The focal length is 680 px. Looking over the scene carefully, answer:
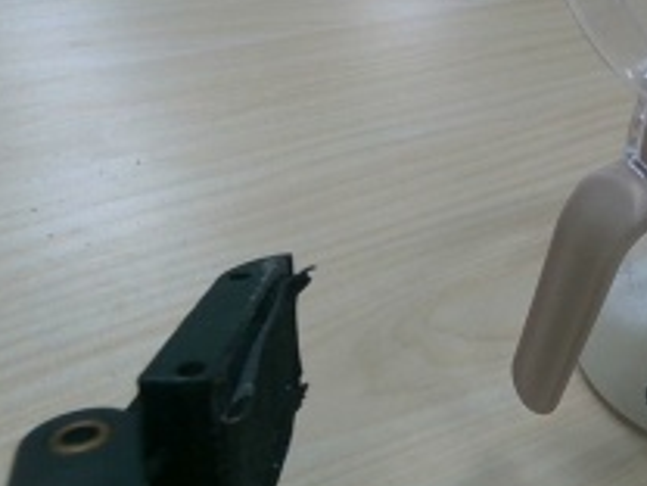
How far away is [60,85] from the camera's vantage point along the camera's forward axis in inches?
13.48

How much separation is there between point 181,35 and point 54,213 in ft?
0.50

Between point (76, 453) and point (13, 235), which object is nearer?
point (76, 453)

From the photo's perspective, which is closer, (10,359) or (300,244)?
(10,359)

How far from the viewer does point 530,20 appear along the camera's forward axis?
400 millimetres

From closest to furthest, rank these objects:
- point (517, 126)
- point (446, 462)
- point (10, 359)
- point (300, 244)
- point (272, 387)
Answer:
point (272, 387) < point (446, 462) < point (10, 359) < point (300, 244) < point (517, 126)

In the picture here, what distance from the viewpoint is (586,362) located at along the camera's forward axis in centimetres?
19.5

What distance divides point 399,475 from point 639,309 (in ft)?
0.26

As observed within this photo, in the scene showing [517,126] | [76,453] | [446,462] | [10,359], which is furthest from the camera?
[517,126]

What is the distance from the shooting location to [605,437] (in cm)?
18.5

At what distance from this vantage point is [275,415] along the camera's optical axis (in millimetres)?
90

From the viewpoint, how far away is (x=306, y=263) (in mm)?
245

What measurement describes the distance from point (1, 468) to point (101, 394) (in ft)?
0.10

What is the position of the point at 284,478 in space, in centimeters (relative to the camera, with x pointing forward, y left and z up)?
(18.3, 1.0, -6.3)

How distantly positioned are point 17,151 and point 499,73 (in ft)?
0.75

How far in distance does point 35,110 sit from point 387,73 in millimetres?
165

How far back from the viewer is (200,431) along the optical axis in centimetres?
7.3

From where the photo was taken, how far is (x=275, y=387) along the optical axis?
91mm

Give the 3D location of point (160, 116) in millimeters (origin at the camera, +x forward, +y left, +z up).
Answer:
(320, 72, 57)

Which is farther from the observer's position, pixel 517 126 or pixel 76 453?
pixel 517 126

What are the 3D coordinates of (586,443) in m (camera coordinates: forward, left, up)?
(0.184, -0.075, -0.058)

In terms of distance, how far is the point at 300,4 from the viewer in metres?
0.41

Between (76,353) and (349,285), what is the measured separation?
0.09 metres
